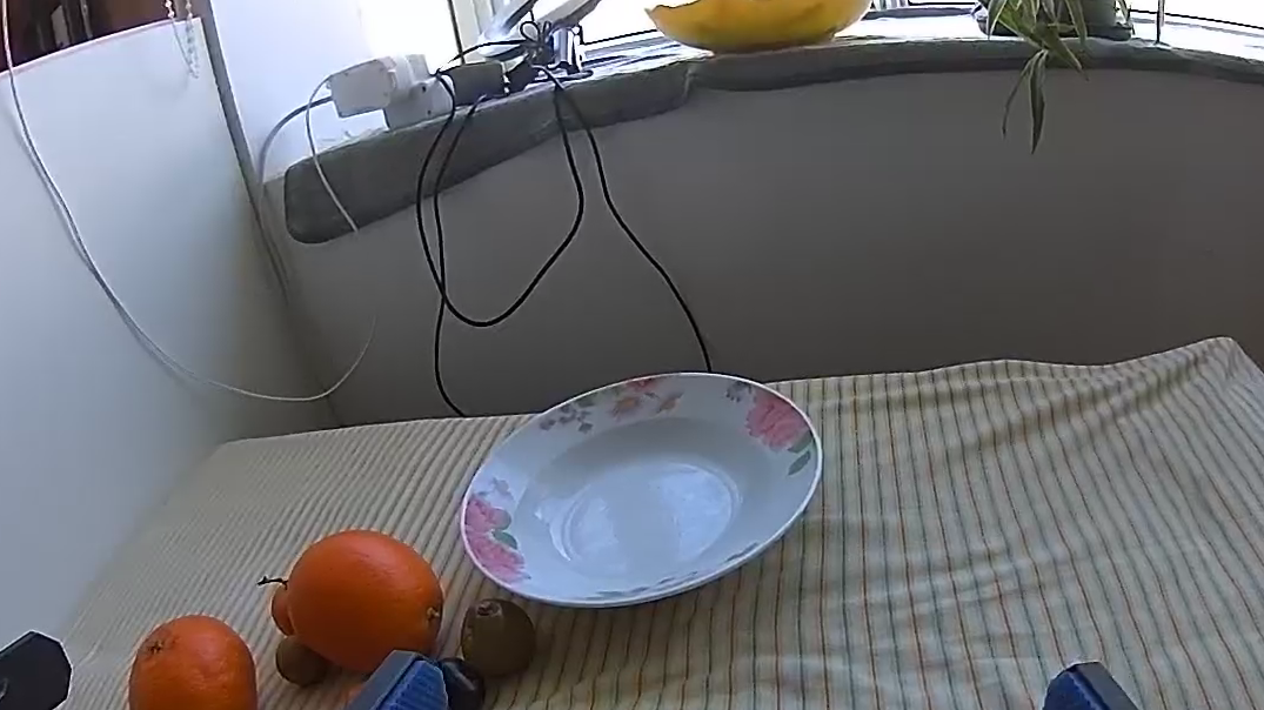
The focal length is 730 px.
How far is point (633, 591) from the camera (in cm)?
28.5
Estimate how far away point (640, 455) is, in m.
0.396
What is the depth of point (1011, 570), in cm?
29.6
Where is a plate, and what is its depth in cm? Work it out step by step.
Position in the image: (640, 487)
Opposite edges: (464, 543), (818, 438)
Apparent span = sqrt((818 - 464)^2 + (543 - 438)^2) = 369 px
True span ≈ 17.6 cm
Depth = focal length * true span / apparent span = 730 * 17.6 / 369 = 34.8 cm
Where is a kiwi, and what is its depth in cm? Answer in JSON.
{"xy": [496, 636], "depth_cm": 28.3}
